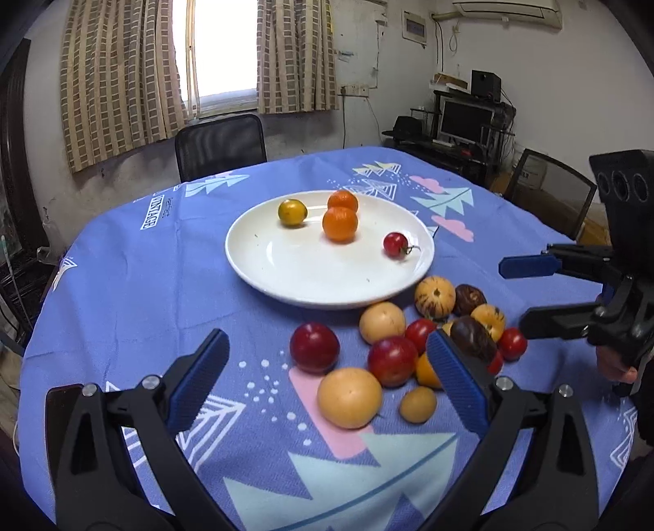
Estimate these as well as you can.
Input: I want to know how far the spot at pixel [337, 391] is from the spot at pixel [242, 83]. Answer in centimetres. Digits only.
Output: 145.1
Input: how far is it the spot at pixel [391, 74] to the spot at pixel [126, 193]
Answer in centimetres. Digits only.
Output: 184.0
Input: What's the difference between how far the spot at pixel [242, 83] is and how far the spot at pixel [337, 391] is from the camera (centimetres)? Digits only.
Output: 90.2
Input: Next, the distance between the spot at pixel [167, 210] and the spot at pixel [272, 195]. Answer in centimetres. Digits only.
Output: 22.7
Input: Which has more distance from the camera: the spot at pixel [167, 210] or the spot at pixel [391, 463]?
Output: spot at pixel [167, 210]
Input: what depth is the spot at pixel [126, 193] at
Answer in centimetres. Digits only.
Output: 99.4
